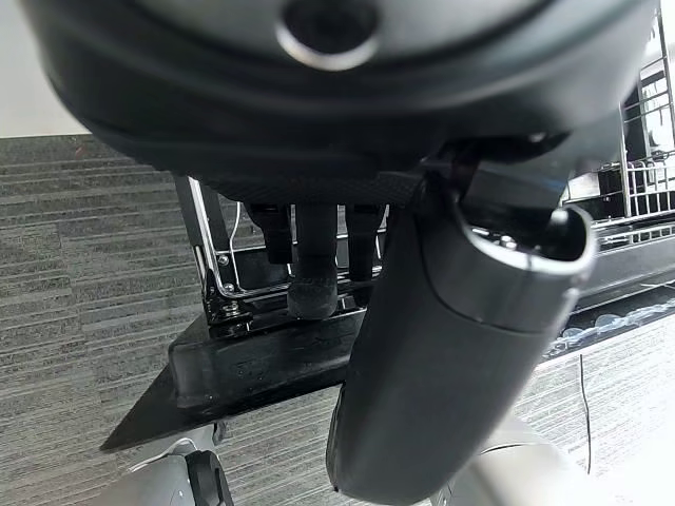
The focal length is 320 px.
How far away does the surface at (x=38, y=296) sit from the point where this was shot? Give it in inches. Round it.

21 in.

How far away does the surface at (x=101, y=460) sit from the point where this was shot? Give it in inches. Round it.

22 in.

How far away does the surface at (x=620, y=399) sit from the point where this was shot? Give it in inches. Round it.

41 in.

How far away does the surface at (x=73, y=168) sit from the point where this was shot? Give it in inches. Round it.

22 in.

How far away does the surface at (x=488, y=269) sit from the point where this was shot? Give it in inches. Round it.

2 in.

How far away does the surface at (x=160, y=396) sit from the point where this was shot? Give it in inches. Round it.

4 in.

